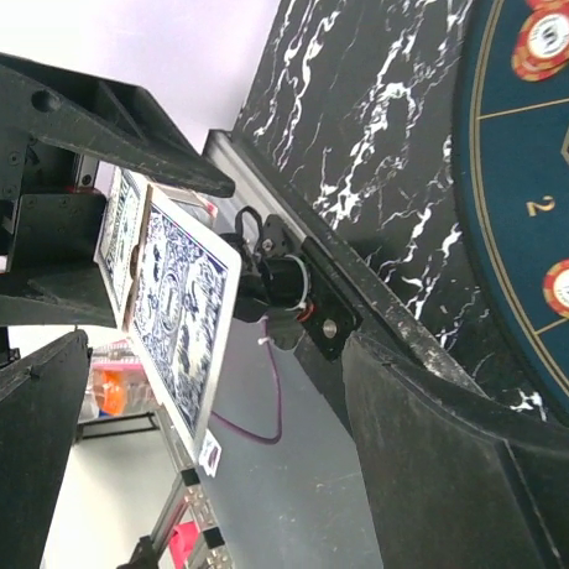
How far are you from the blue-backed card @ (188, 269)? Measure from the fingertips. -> Roughly 2.4 cm.
